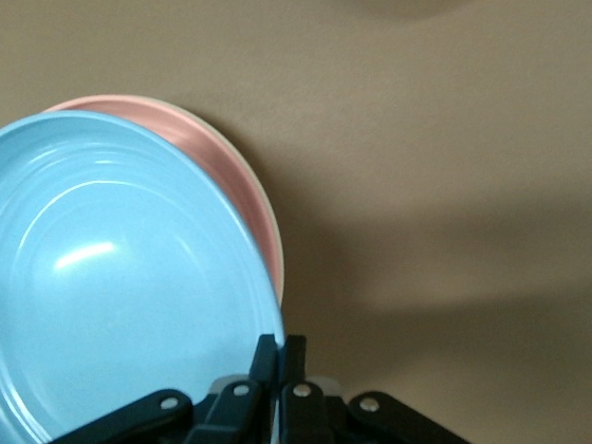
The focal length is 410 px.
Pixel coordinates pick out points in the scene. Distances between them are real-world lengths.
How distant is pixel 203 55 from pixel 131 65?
0.050 meters

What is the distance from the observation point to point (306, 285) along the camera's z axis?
10.00 inches

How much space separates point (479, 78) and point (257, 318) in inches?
6.84

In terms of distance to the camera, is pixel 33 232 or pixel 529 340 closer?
pixel 33 232

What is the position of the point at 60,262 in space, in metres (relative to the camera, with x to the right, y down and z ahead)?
(-0.108, 0.019, 0.192)

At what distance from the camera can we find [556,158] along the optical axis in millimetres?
214

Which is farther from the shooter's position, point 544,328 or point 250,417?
point 544,328

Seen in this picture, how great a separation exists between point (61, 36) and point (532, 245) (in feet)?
1.059

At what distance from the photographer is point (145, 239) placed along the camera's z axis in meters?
0.183

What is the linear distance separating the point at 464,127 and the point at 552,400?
0.163m

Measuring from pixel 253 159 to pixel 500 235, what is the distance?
15.1 cm

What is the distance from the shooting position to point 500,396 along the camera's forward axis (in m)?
0.234

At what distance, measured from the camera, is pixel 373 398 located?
0.364ft

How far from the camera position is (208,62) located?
0.830 ft

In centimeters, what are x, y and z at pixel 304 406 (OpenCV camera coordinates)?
(0.3, 5.0, 11.1)

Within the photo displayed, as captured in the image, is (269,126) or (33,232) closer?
(33,232)

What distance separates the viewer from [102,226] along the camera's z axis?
0.186 meters

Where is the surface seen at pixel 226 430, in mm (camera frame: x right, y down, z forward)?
(-16, 48, 96)

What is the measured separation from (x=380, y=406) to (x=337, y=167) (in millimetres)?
156

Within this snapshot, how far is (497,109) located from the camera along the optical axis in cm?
21.8

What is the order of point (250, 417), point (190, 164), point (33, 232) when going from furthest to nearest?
point (33, 232)
point (190, 164)
point (250, 417)

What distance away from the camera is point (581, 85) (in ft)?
0.681

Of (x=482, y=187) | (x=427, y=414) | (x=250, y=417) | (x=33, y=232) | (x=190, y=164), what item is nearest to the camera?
(x=250, y=417)
